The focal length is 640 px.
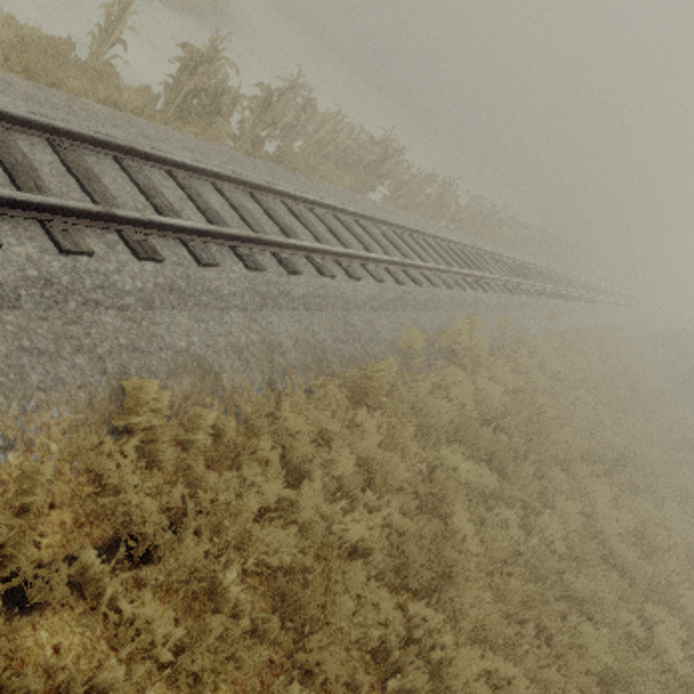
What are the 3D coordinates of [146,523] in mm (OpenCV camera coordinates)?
(-1414, 1239, 4275)

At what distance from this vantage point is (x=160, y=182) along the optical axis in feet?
27.2

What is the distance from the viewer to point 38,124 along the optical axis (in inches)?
261

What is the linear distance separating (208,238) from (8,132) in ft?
8.31

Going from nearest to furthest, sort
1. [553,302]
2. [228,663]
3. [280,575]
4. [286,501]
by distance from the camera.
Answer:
[228,663] < [280,575] < [286,501] < [553,302]

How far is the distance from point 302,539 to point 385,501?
59.4 inches

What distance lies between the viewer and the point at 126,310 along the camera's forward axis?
587 centimetres

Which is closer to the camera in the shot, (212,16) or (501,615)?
(501,615)

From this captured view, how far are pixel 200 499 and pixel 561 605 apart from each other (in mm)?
4937

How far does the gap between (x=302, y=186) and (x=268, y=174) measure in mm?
1259

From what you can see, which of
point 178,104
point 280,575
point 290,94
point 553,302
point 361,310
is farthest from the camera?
point 553,302

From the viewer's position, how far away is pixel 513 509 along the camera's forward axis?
985cm

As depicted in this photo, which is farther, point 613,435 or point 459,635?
point 613,435

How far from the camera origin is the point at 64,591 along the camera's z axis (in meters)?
3.63

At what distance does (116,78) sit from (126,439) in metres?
8.89

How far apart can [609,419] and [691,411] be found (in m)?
14.5

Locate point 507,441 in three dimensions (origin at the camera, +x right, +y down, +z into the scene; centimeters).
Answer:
(268, 165, 1167)

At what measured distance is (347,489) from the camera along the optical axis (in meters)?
6.98

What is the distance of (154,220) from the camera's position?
6776mm

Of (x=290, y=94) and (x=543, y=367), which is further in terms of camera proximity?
(x=290, y=94)

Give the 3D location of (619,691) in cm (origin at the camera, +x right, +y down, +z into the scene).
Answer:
(298, 388, 771)
